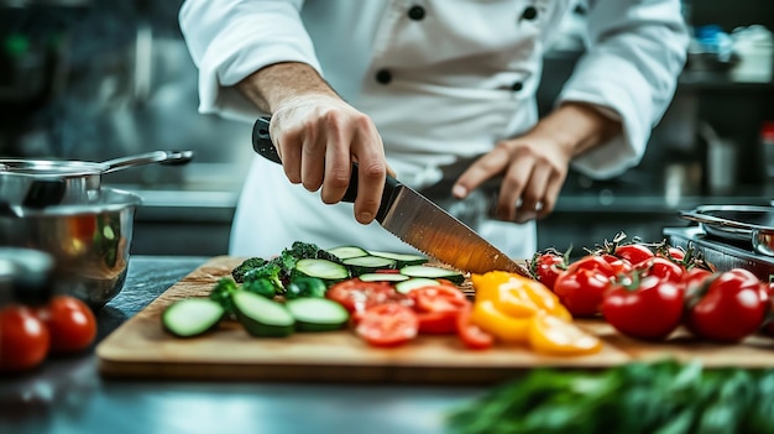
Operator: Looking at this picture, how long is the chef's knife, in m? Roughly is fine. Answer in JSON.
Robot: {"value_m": 0.3}
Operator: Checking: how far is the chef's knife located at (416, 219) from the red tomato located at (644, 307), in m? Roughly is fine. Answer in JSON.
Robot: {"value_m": 0.3}
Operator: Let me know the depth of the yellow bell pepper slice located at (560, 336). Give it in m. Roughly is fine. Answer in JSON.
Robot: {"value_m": 1.2}
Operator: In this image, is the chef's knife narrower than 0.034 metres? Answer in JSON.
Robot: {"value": false}
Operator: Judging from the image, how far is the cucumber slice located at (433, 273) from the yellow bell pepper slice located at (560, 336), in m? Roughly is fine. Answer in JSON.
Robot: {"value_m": 0.3}
